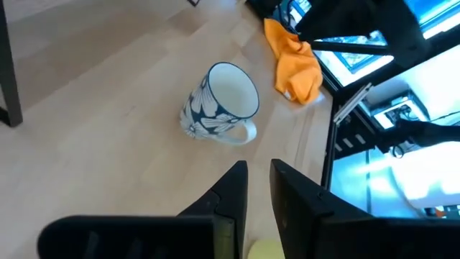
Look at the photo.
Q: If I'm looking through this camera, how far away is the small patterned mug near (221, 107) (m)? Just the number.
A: 0.282
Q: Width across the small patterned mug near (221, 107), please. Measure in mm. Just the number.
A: 96
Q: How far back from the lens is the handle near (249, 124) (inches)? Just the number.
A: 12.1
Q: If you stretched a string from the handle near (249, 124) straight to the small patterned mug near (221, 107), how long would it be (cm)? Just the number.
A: 4.9
